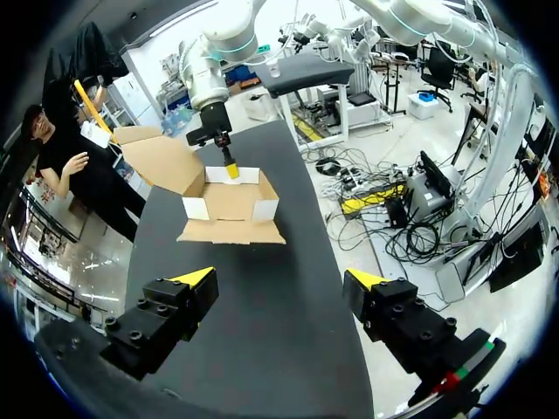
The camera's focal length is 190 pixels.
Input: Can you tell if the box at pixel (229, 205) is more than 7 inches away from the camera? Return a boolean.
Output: true
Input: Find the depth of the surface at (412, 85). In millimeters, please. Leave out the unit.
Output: 2306
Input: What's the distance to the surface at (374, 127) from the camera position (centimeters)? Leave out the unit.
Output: 172.8
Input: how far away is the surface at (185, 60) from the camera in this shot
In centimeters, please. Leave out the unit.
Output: 30.7
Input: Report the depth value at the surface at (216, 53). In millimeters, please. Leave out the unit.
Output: 318
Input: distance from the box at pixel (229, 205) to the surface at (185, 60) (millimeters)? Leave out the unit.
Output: 388
